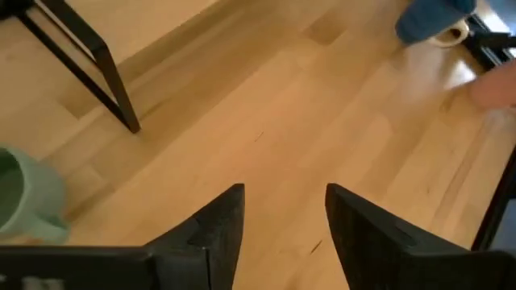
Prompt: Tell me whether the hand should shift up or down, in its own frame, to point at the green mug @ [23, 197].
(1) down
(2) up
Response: (1) down

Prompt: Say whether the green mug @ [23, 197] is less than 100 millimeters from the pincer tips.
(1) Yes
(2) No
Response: (2) No

